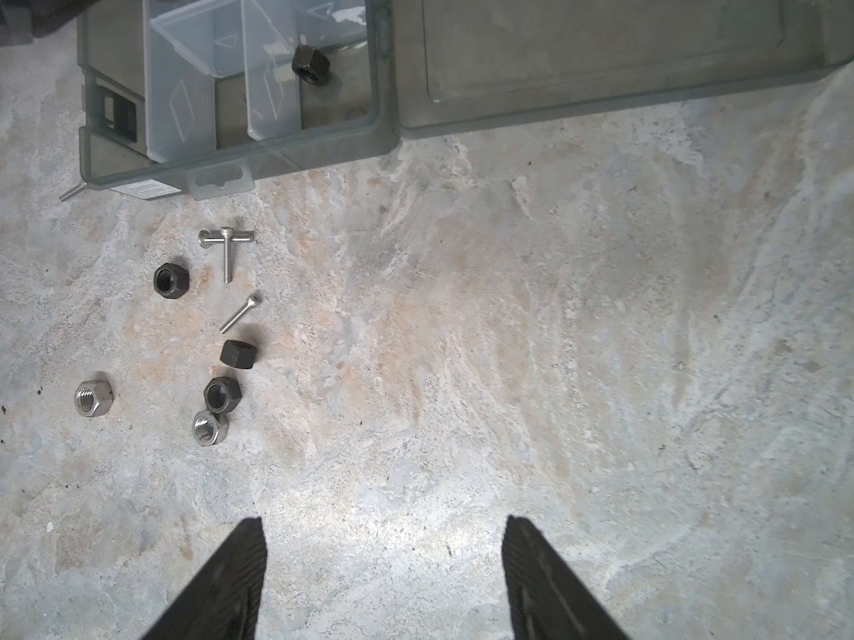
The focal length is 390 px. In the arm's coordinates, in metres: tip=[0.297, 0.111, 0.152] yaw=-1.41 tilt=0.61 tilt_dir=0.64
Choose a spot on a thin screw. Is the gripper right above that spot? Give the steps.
Thin screw: pixel (255, 299)
Going straight down, the gripper lands at: (454, 423)
Offset right in the image ≈ -0.128 m
Offset up in the image ≈ 0.070 m
Image right, in the arm's axes = (cos(yaw), sin(yaw)) = (cos(-1.41), sin(-1.41)) = (0.160, -0.987)
Image up, in the arm's axes = (-sin(yaw), cos(yaw)) = (0.987, 0.160)
Move = offset right · image right + offset up · image up = -0.128 · (0.160, -0.987) + 0.070 · (0.987, 0.160) = (0.049, 0.138) m
Goal = tip + move = (0.297, 0.111) + (0.049, 0.138) = (0.346, 0.249) m
Distance to move = √(0.049² + 0.138²) = 0.146 m
Lined up (within 0.02 m)? 0.146 ≥ 0.02, so no
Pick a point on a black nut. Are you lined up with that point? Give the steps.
Black nut: pixel (173, 277)
Going straight down, the gripper lands at: (454, 423)
Offset right in the image ≈ -0.199 m
Offset up in the image ≈ 0.089 m
Image right, in the arm's axes = (cos(yaw), sin(yaw)) = (cos(-1.41), sin(-1.41)) = (0.160, -0.987)
Image up, in the arm's axes = (-sin(yaw), cos(yaw)) = (0.987, 0.160)
Move = offset right · image right + offset up · image up = -0.199 · (0.160, -0.987) + 0.089 · (0.987, 0.160) = (0.056, 0.211) m
Goal = tip + move = (0.297, 0.111) + (0.056, 0.211) = (0.353, 0.322) m
Distance to move = √(0.056² + 0.211²) = 0.218 m
Lined up (within 0.02 m)? 0.218 ≥ 0.02, so no
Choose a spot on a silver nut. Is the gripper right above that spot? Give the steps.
Silver nut: pixel (94, 392)
Going straight down, the gripper lands at: (454, 423)
Offset right in the image ≈ -0.264 m
Offset up in the image ≈ 0.011 m
Image right, in the arm's axes = (cos(yaw), sin(yaw)) = (cos(-1.41), sin(-1.41)) = (0.160, -0.987)
Image up, in the arm's axes = (-sin(yaw), cos(yaw)) = (0.987, 0.160)
Move = offset right · image right + offset up · image up = -0.264 · (0.160, -0.987) + 0.011 · (0.987, 0.160) = (-0.031, 0.262) m
Goal = tip + move = (0.297, 0.111) + (-0.031, 0.262) = (0.266, 0.373) m
Distance to move = √((-0.031)² + 0.262²) = 0.264 m
Lined up (within 0.02 m)? 0.264 ≥ 0.02, so no
